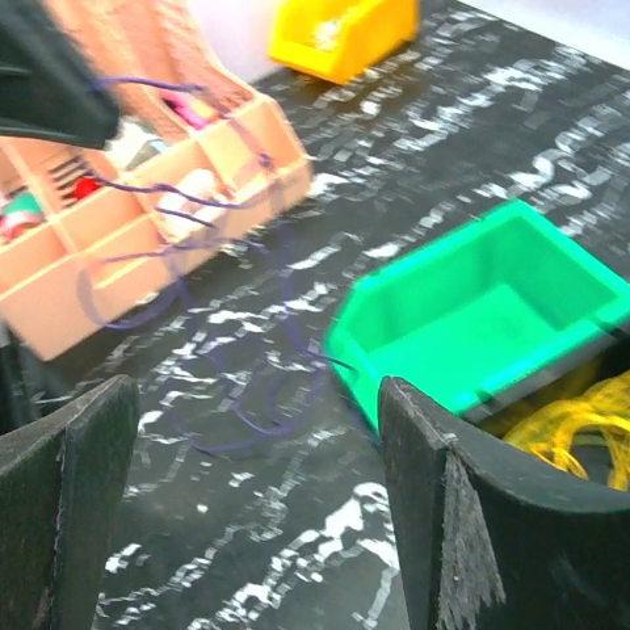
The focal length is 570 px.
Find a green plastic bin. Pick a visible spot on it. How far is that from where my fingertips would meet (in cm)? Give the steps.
Where the fingertips would meet: at (254, 388), depth ≈ 14.9 cm
Green plastic bin: at (498, 298), depth ≈ 46.5 cm
Ahead = object depth - fingertip depth = 46.5 - 14.9 = 31.6 cm
Right of the fingertips ≈ 18.2 cm
Down from the fingertips ≈ -3.6 cm
Distance = sqrt(ahead^2 + right^2 + down^2) = sqrt(31.6^2 + 18.2^2 + (-3.6)^2) = 36.6 cm
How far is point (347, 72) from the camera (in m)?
0.710
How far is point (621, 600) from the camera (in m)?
0.049
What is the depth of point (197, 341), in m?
0.515
